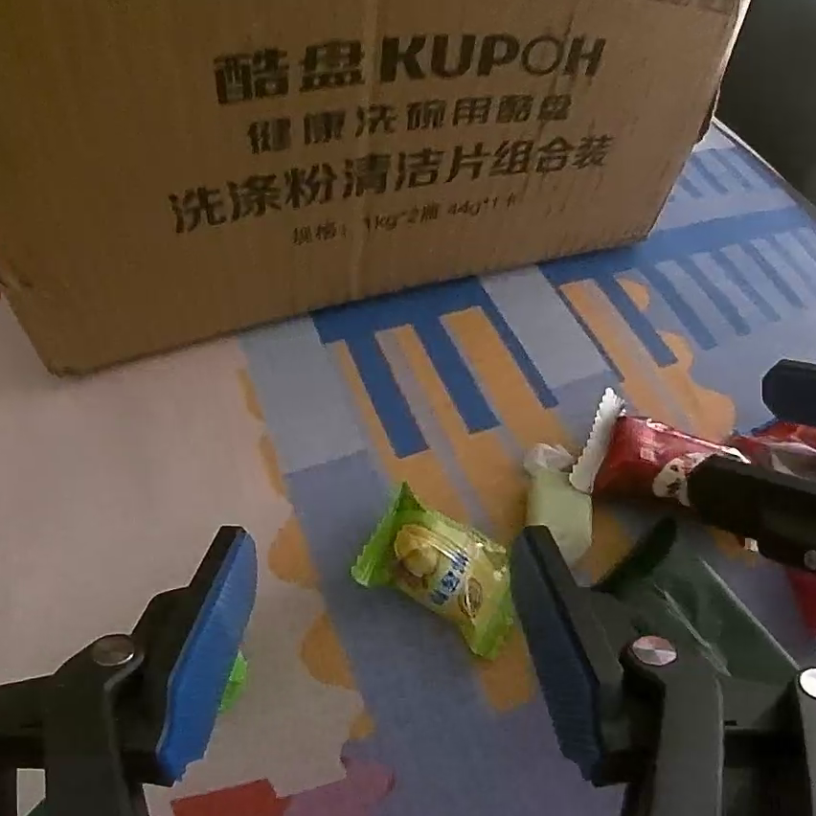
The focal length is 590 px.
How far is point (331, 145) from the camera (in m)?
0.137
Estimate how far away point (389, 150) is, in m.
0.145
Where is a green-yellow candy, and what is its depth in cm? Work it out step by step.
Position in the image: (440, 571)
Opposite edges: (425, 607), (474, 529)
Size in pixels = sqrt((474 - 425)**2 + (607 - 529)**2) = 92 px
Real size ~ 2.2 cm
Depth = focal length * real size / size in pixels = 590 * 2.2 / 92 = 14.1 cm
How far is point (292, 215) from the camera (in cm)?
15.1
